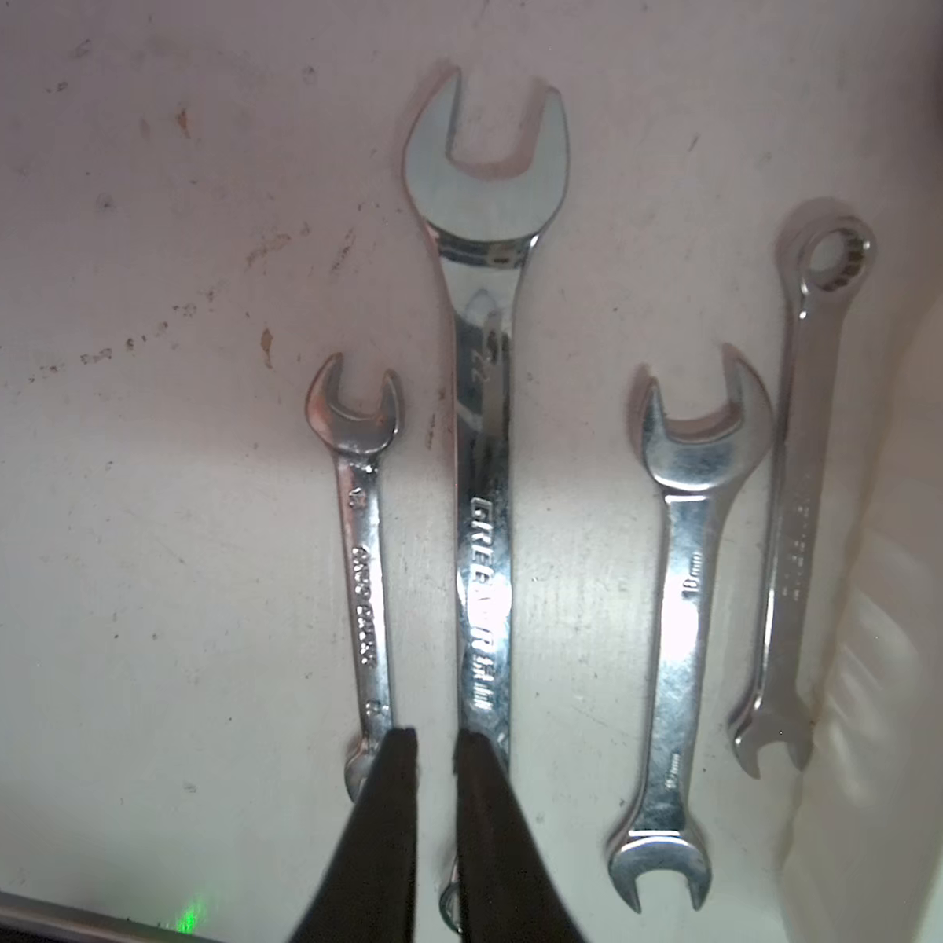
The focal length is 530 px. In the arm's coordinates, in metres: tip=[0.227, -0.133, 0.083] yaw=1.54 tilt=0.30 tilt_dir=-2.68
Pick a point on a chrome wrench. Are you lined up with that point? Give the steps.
Chrome wrench: pixel (487, 221)
Where the gripper would land: (466, 582)
Offset right in the picture ≈ 0.005 m
Offset up in the picture ≈ 0.100 m
Picture right, in the arm's axes = (cos(yaw), sin(yaw)) = (cos(1.54), sin(1.54)) = (0.031, 1.000)
Picture up, in the arm's axes = (-sin(yaw), cos(yaw)) = (-1.000, 0.031)
Move = offset right · picture right + offset up · picture up = 0.005 · (0.031, 1.000) + 0.100 · (-1.000, 0.031) = (-0.100, 0.008) m
Target = tip + move = (0.227, -0.133) + (-0.100, 0.008) = (0.127, -0.125) m
Distance to move = √((-0.100)² + 0.008²) = 0.100 m
Lined up (within 0.02 m)? 0.100 ≥ 0.02, so no
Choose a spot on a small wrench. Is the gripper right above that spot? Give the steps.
Small wrench: pixel (770, 718)
Where the gripper would land: (466, 582)
Offset right in the picture ≈ 0.093 m
Offset up in the picture ≈ -0.036 m
Picture right, in the arm's axes = (cos(yaw), sin(yaw)) = (cos(1.54), sin(1.54)) = (0.031, 1.000)
Picture up, in the arm's axes = (-sin(yaw), cos(yaw)) = (-1.000, 0.031)
Move = offset right · picture right + offset up · picture up = 0.093 · (0.031, 1.000) + (-0.036) · (-1.000, 0.031) = (0.039, 0.092) m
Target = tip + move = (0.227, -0.133) + (0.039, 0.092) = (0.266, -0.041) m
Distance to move = √(0.039² + 0.092²) = 0.100 m
Lined up (within 0.02 m)? 0.100 ≥ 0.02, so no
